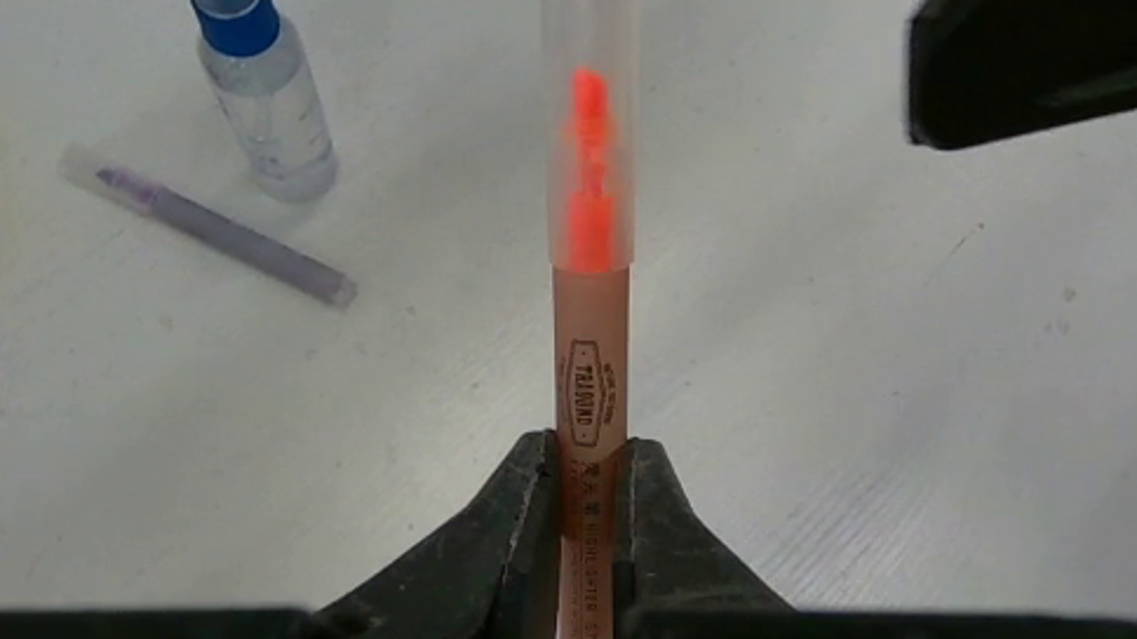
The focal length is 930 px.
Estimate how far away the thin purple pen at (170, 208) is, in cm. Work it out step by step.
Physical size: about 12.6 cm
Edge pixels: (63, 157), (355, 298)
Size in the image = sqrt((355 - 63)^2 + (298 - 157)^2) = 324 px
Depth = focal length * physical size / size in the image = 930 * 12.6 / 324 = 36.2 cm
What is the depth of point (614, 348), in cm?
13.2
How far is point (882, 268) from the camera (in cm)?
39.1
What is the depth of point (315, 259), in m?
0.35
